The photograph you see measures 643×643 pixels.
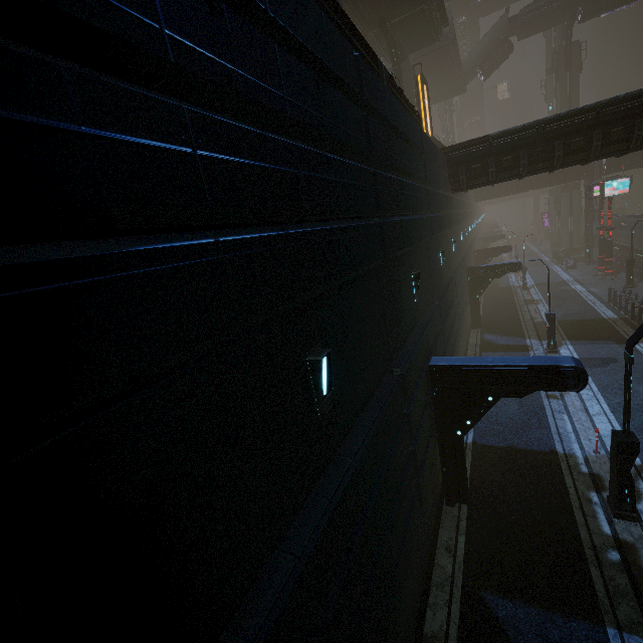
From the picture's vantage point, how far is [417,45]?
27.1 metres

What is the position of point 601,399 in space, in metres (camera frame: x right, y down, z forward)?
(12.26, 3.41, 14.09)

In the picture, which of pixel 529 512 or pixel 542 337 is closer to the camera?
pixel 529 512

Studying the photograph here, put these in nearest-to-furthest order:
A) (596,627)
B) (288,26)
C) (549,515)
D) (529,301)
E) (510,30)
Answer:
(288,26), (596,627), (549,515), (529,301), (510,30)

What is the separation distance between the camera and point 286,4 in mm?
3541

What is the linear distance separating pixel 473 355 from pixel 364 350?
59.2 ft

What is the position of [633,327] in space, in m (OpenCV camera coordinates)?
(19.82, 0.35, 20.42)

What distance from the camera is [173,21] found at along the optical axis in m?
2.21

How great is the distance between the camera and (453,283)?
16.3m

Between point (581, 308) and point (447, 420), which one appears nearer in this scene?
point (447, 420)

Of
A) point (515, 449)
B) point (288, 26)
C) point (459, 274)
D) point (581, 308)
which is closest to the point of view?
point (288, 26)

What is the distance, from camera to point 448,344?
525 inches

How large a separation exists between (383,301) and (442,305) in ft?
22.2

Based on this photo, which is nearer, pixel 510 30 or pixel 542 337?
pixel 542 337

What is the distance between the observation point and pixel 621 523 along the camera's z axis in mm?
8750

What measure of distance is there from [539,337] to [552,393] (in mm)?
7966

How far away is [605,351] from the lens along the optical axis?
18125mm

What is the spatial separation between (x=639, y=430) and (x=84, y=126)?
17.3 metres

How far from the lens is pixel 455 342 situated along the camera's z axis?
1561cm

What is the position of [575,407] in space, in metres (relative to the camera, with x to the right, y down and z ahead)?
(10.95, 3.71, 13.88)

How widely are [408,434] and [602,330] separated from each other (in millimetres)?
21560

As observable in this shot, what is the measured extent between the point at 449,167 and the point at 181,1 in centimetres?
1718

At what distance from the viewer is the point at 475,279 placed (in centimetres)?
2436
